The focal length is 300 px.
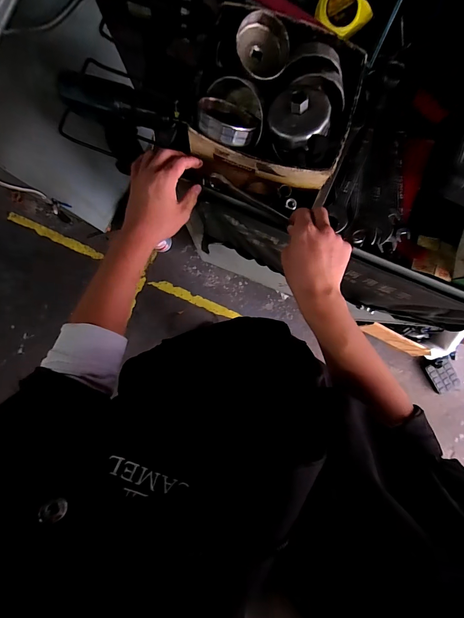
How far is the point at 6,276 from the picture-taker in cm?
143.9

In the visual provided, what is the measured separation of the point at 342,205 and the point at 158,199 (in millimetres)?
266

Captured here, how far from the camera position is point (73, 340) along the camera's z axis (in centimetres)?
35.6

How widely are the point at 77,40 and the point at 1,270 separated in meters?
1.101

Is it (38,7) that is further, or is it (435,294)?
(38,7)

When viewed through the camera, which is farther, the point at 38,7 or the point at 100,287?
the point at 38,7

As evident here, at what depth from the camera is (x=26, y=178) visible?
2.606 feet

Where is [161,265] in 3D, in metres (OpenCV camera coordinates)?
(-0.343, -0.210, 1.436)

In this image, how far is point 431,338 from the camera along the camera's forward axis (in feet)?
4.175

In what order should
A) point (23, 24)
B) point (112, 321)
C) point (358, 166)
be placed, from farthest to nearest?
point (23, 24)
point (358, 166)
point (112, 321)

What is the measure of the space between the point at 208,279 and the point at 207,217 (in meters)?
0.890

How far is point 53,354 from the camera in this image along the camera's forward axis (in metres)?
0.355

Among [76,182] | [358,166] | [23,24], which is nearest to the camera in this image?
[358,166]

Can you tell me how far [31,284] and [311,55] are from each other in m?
1.569

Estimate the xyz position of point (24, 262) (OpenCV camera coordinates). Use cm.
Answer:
(-101.4, -22.6, 146.0)

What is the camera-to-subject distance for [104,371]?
1.218 ft

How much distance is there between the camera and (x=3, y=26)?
0.507 meters

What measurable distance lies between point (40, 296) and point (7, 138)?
0.967m

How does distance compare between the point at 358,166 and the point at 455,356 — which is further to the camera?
the point at 455,356

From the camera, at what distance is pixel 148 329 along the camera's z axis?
142.3 centimetres

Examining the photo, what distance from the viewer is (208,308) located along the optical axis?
1.453m

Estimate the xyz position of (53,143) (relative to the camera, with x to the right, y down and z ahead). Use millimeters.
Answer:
(-490, -454, 827)

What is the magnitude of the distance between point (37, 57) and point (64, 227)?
84.9 centimetres
